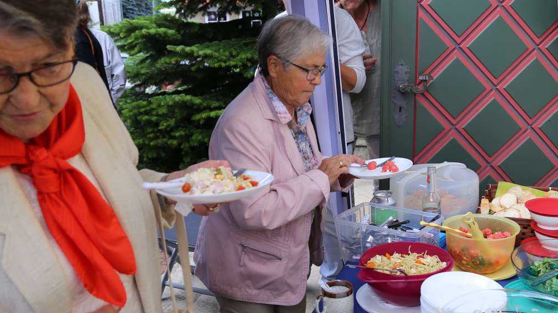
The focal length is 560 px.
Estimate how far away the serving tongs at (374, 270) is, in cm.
200.4
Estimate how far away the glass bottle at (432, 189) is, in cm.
273.8
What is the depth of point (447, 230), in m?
2.236
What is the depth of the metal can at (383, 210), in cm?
263.7
